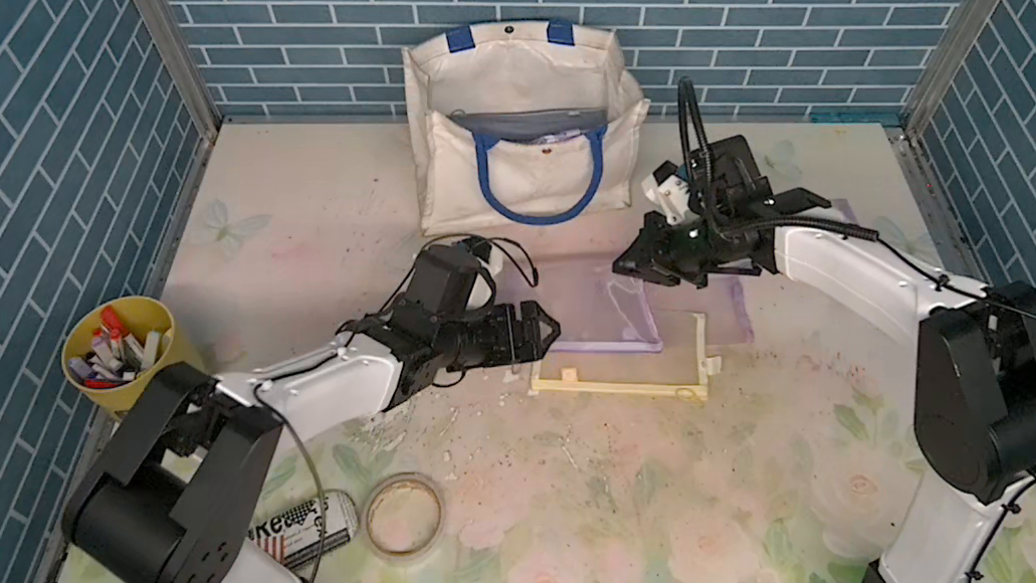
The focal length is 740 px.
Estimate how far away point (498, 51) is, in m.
1.067
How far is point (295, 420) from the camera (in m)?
0.518
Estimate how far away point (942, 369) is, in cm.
49.6
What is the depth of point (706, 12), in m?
1.109
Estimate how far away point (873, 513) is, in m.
0.845
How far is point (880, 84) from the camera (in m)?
1.227
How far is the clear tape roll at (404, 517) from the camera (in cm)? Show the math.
Actual span ≈ 9.1 cm
Endpoints: (364, 517), (445, 517)
Apparent span = 445 - 364 = 81 px
Distance = focal length * actual span / apparent span = 740 * 9.1 / 81 = 83.1 cm
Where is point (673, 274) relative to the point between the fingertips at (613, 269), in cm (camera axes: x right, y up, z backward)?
5.9, 0.3, 8.1
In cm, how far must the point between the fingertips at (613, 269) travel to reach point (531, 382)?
17.9
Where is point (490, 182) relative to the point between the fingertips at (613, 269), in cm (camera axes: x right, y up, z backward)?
-15.4, 10.8, -5.1
